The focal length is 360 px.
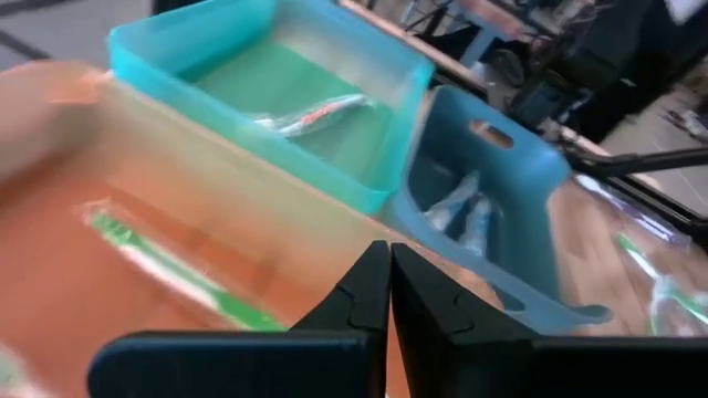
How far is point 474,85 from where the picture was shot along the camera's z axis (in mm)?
559

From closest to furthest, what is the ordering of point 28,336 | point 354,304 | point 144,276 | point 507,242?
1. point 354,304
2. point 28,336
3. point 144,276
4. point 507,242

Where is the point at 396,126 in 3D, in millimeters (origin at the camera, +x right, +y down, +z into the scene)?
(42, -78, 372)

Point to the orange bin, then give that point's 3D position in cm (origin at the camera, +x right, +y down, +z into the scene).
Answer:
(66,232), at (-14.5, 1.5, 17.7)

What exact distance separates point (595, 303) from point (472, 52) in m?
1.35

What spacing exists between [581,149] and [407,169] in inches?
18.60

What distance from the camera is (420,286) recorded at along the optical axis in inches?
2.96

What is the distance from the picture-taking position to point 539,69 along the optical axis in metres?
0.48

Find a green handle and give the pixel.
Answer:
[166, 265]

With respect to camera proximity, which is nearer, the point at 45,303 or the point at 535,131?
the point at 45,303

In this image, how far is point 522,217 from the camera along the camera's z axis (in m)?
0.34

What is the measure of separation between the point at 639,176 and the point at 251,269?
70.1 cm

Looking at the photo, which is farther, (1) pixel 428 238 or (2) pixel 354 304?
(1) pixel 428 238

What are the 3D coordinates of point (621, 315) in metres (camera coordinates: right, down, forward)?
(0.260, 0.112, 0.347)

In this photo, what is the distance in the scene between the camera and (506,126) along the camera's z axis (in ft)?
1.11

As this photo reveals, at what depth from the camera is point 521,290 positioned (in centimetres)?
19.1

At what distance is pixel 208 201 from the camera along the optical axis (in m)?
0.21

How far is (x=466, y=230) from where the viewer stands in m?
0.27

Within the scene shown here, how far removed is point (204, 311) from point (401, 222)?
0.365 ft
